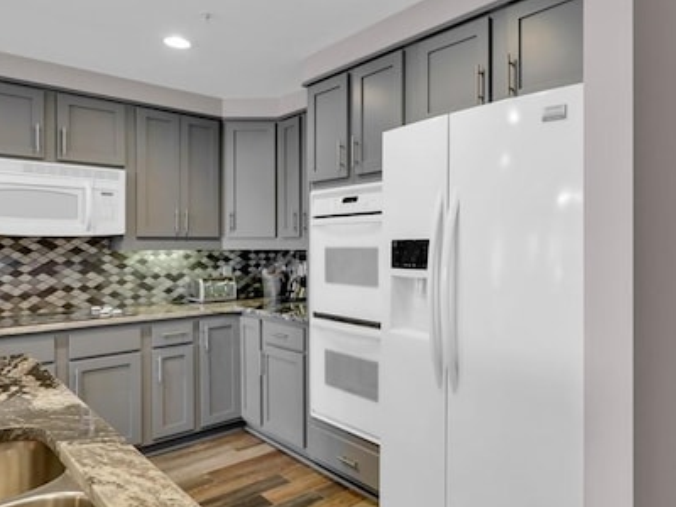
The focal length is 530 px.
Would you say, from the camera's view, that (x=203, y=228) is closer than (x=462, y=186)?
No

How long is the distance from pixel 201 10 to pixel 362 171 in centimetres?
106

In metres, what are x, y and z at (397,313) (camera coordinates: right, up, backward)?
(0.26, -0.25, -2.19)

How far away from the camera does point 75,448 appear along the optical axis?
1.14 meters

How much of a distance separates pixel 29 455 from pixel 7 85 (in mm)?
2765

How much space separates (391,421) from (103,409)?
1986 millimetres

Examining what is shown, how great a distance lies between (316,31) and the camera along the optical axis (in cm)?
278

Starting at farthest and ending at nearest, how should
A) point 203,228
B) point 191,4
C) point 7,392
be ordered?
point 203,228 > point 191,4 > point 7,392

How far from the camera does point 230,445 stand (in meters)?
3.71

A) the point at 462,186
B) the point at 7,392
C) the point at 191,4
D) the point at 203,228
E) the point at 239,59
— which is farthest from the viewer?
the point at 203,228

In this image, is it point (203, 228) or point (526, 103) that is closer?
point (526, 103)

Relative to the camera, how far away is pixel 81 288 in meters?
3.90

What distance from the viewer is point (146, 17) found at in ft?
8.97

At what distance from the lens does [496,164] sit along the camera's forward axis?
1732 millimetres

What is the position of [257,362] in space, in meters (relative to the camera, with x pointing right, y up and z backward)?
(-0.52, -0.73, -3.69)

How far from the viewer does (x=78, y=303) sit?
3.89 metres

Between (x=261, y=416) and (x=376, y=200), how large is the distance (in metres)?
1.88

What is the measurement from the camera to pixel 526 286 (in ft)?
5.36

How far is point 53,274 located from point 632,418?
361 centimetres

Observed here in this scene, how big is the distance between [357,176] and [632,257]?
168 centimetres

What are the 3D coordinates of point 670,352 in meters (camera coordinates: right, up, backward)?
(1.03, -0.31, -1.51)

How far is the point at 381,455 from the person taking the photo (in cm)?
233
